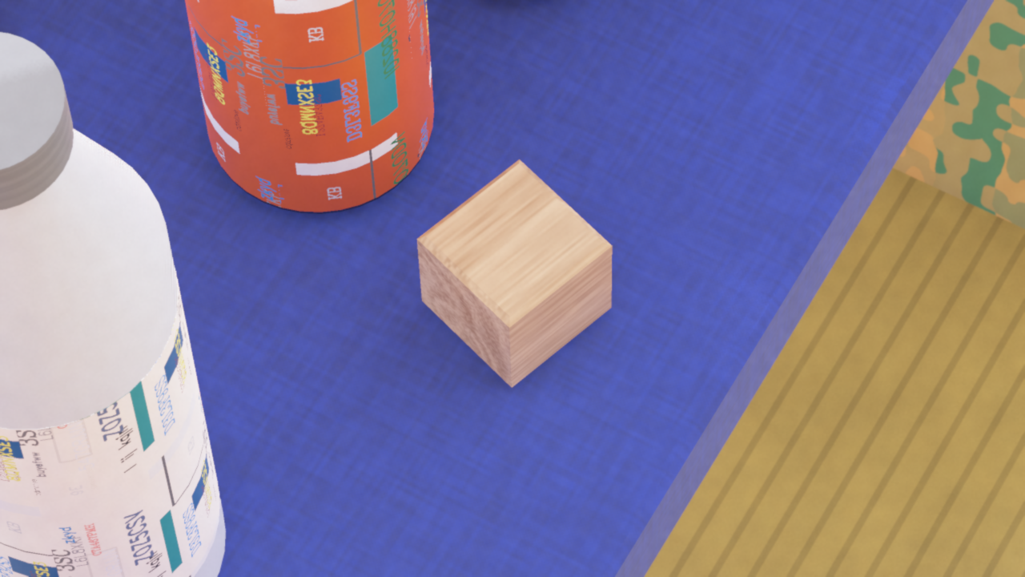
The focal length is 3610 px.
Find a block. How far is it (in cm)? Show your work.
Location: (515, 272)
Edge pixels: (461, 204), (570, 339)
Span in the image = √((570 - 461)² + (339 - 204)²) = 174 px
Physical span ≈ 4.1 cm
Depth = focal length · physical span / span in the image = 3610 · 4.1 / 174 = 85.1 cm
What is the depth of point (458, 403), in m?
0.811
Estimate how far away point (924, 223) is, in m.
1.797
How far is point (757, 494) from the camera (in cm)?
172.4
